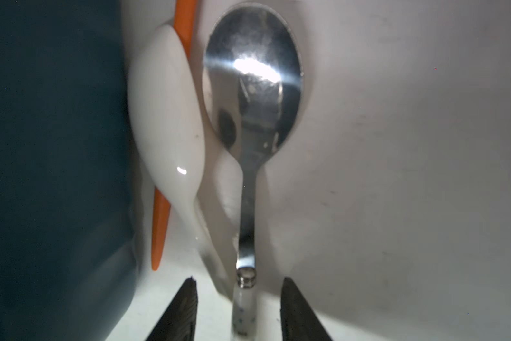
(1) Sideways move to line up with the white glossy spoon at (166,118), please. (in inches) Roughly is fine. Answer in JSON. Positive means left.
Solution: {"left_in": 1}
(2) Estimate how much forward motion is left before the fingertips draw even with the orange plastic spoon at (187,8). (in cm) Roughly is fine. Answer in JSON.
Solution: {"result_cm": 3}
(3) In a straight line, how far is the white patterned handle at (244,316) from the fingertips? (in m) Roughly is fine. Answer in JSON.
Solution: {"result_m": 0.01}
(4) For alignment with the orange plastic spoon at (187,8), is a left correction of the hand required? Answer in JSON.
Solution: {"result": true}
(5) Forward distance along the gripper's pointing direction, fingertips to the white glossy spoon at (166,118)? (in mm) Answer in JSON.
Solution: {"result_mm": 12}
